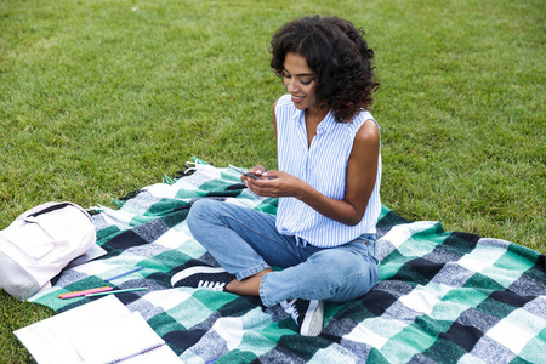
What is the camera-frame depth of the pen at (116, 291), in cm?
282.2
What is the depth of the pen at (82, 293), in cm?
278.5
